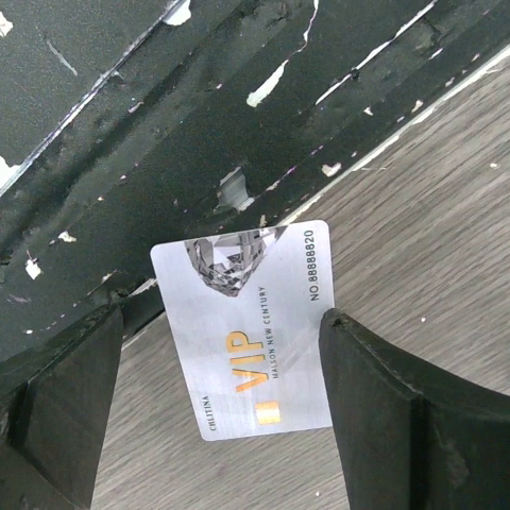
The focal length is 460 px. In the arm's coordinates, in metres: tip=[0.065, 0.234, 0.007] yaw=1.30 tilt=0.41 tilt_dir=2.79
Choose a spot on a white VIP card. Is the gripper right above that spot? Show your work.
White VIP card: at (244, 281)
Spot straight below the gripper: (218, 313)
Error right in the image: about 0.008 m
Error up in the image: about 0.012 m
Image right, in the arm's axes = (cos(yaw), sin(yaw)) = (cos(1.30), sin(1.30)) = (0.267, 0.964)
Image up, in the arm's axes = (-sin(yaw), cos(yaw)) = (-0.964, 0.267)
Move = error right * image right + error up * image up = 0.008 * (0.267, 0.964) + 0.012 * (-0.964, 0.267) = (-0.009, 0.011) m
Goal = tip + move = (0.065, 0.234) + (-0.009, 0.011) = (0.056, 0.245) m
Length of the move = sqrt((-0.009)^2 + 0.011^2) = 0.014 m
Lined up (within 0.02 m)? 0.014 < 0.02, so yes
